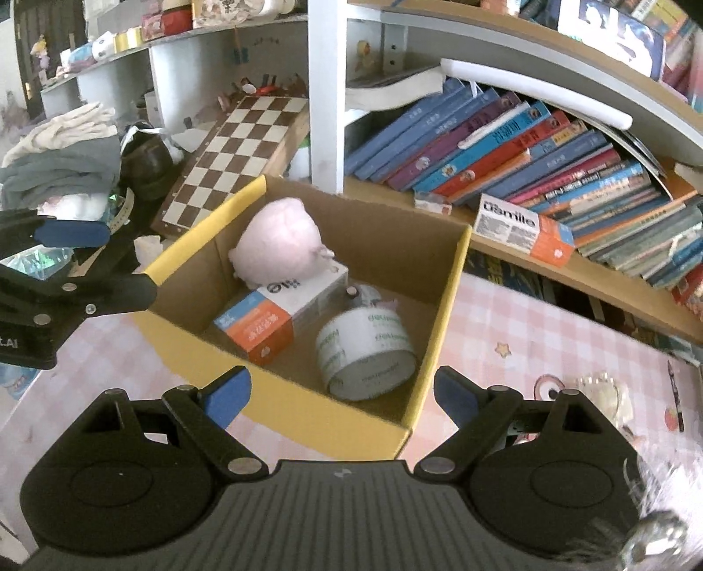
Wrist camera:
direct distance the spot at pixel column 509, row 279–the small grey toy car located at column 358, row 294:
12.8 in.
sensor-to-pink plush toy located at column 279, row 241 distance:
11.3 in.
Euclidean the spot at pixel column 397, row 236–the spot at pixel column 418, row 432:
7.7 in.
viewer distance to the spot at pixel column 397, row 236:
13.1 in.
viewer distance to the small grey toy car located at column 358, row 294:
13.0 in.
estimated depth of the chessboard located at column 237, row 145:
16.8 in.
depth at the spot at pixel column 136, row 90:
28.7 in.
